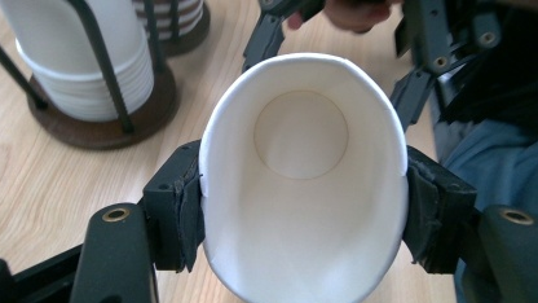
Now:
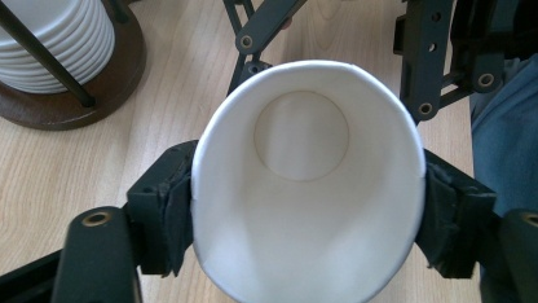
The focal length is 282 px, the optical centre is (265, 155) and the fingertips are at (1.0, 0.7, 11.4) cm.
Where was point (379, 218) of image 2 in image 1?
[369, 215]
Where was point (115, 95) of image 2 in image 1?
[150, 126]
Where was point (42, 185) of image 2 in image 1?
[78, 196]
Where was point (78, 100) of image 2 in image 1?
[120, 127]
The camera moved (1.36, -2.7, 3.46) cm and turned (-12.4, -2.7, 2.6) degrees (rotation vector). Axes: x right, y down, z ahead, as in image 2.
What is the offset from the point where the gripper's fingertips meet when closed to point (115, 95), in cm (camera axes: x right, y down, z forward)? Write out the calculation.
Same point in image 1: (150, 126)
Lens distortion: small
Corrected for the turn = (150, 126) rotated by (12.4, 2.7, -2.6) degrees = (158, 68)
Parallax in x = 158 - 115 = 43 px
Pixels from centre = 158 - 265 = -107 px
Depth = (focal length * move right - pixels from centre * move ahead) / parallax = (282 * 1.36 - (-107) * 3.46) / 43 = (383.52 - (-370.22)) / 43 = 753.74 / 43 = 17.5 cm
Right of the camera = (x - centre x) * depth / focal length = (115 - 265) * 17.5 / 282 = -9.3 cm
Down from the camera = (y - centre y) * depth / focal length = (95 - 155) * 17.5 / 282 = -3.7 cm
From the fingertips = (right, down, depth) - fingertips = (-9.3, -3.7, 17.5) - (1.0, 0.7, 11.4) = (-10.3, -4.4, 6.1) cm
Is that point where the fingertips would close? no
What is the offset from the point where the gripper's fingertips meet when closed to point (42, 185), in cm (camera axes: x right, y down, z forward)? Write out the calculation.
Same point in image 1: (78, 196)
Lens distortion: small
Corrected for the turn = (78, 196) rotated by (12.4, 2.7, -2.6) degrees = (99, 142)
Parallax in x = 99 - 42 = 57 px
Pixels from centre = 99 - 265 = -166 px
Depth = (focal length * move right - pixels from centre * move ahead) / parallax = (282 * 1.36 - (-166) * 3.46) / 57 = (383.52 - (-574.36)) / 57 = 957.88 / 57 = 16.8 cm
Right of the camera: about -13.5 cm
Down from the camera: about 1.8 cm
From the fingertips = (right, down, depth) - fingertips = (-13.5, 1.8, 16.8) - (1.0, 0.7, 11.4) = (-14.5, 1.1, 5.4) cm
Is that point where the fingertips would close? no
